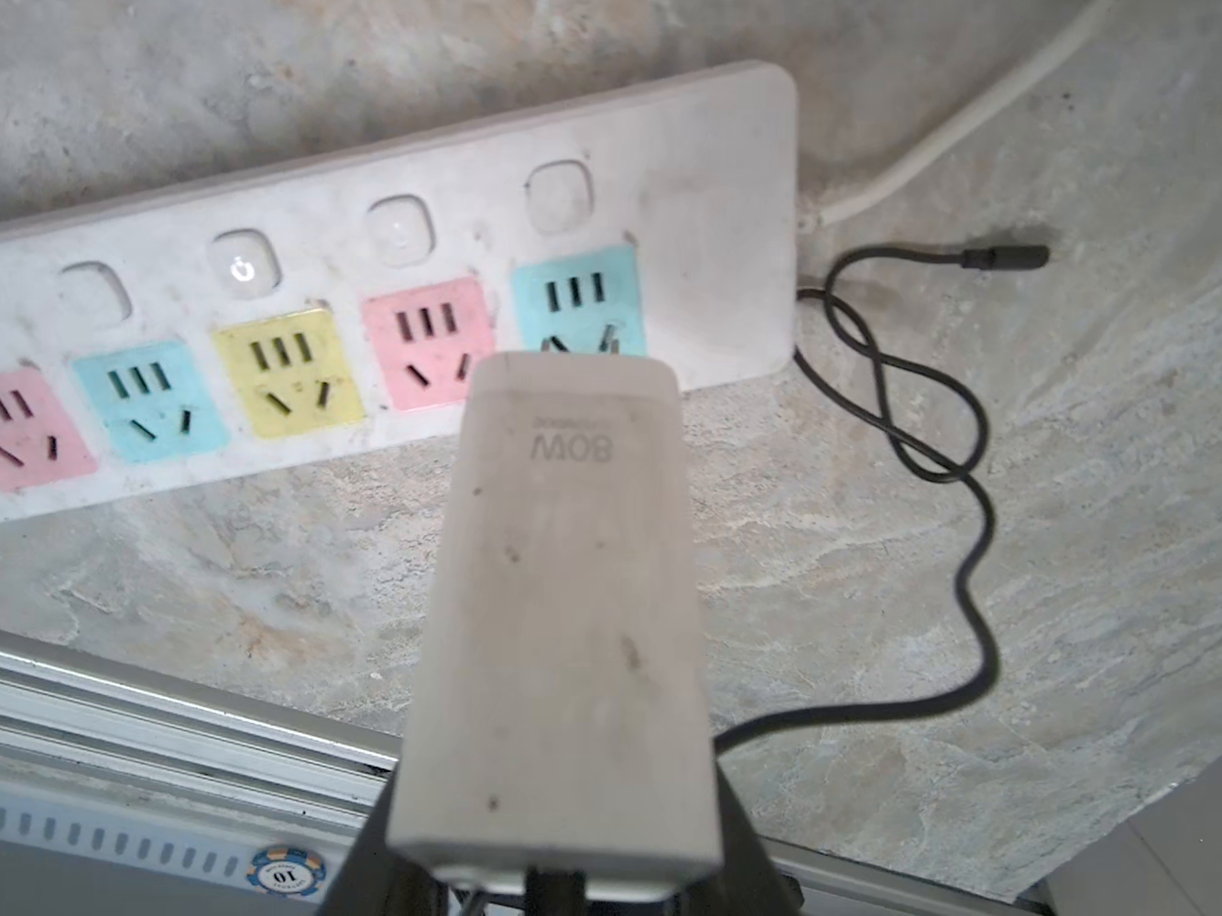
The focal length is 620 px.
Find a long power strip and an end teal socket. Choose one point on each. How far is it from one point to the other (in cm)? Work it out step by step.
Long power strip: pixel (711, 199), depth ~ 16.2 cm
End teal socket: pixel (576, 292), depth ~ 17.3 cm
Offset in the image plane ~ 4.1 cm
Depth offset = 17.3 - 16.2 = 1.1 cm
Straight-line distance = sqrt(offset in the image plane**2 + depth offset**2) = sqrt(4.1**2 + 1.1**2) = 4.2 cm
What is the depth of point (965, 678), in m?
0.30
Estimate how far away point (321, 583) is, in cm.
25.4
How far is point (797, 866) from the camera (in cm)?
35.6
